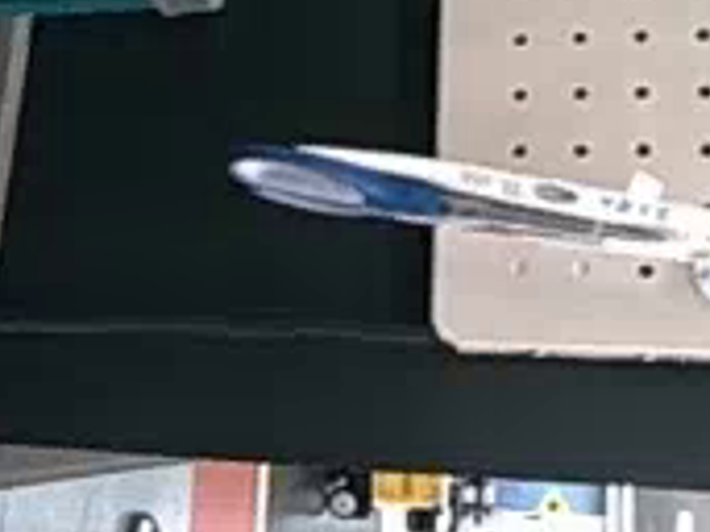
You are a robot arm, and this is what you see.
Give the depth of point <504, 155> relative to the camera. In inches, please.

18

How far is it from point <662, 6> over to point <105, 330>? In inches, please.

13

What depth does the camera see point <566, 280> at? In inches, please.

17

How far from the camera would you say point <504, 442> is? In inches, please.

18

What is the depth value of point <105, 330>? In inches, please.

19

